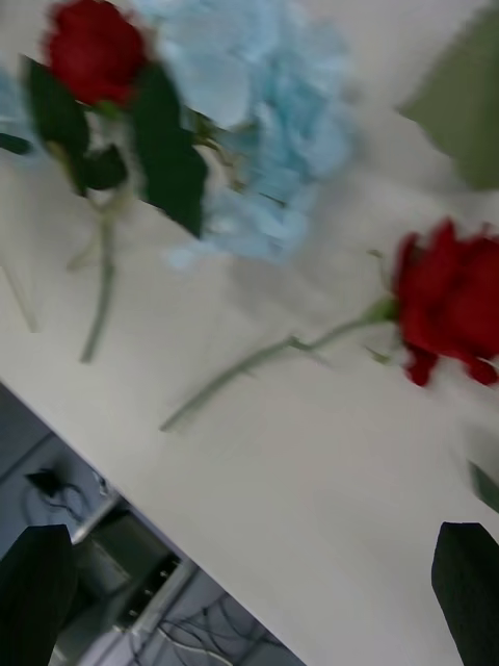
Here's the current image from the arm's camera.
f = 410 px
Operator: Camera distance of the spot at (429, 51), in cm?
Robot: Somewhere near 22.3 cm.
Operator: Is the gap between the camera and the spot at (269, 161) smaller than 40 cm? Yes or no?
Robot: yes
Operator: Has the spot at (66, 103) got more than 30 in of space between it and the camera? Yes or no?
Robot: no
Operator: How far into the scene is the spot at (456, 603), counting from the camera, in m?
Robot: Estimated at 0.087 m.
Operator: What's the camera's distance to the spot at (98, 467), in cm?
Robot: About 47.6 cm.
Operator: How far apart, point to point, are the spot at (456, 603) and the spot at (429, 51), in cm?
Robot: I'd say 26.0 cm.
